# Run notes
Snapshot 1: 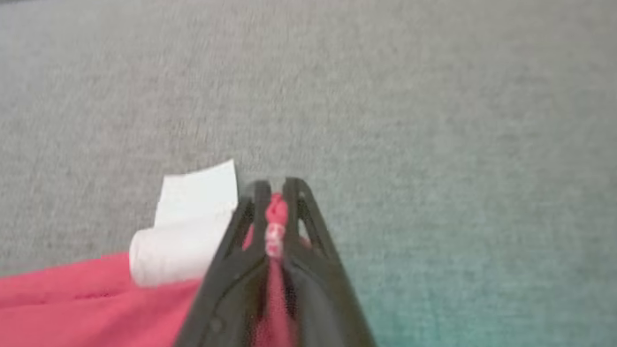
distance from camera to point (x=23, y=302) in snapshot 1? 0.124 m.
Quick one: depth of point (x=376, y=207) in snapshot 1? 0.137 m.
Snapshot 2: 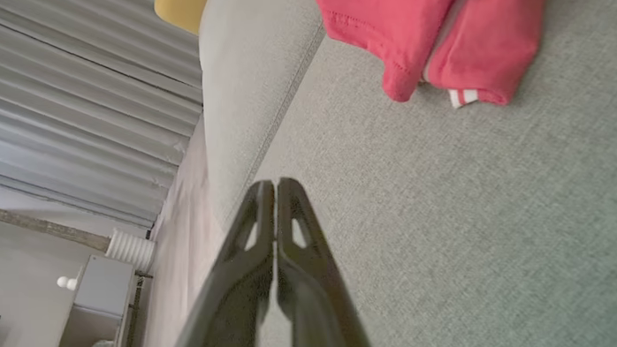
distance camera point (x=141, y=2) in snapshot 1 0.218 m.
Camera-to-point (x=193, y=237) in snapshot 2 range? 2.432 m.
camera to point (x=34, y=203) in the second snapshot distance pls 3.718 m.
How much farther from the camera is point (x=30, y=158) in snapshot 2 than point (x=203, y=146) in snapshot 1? 3.524 m.
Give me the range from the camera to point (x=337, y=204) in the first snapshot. 0.139 m.
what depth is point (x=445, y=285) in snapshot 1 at 0.124 m.
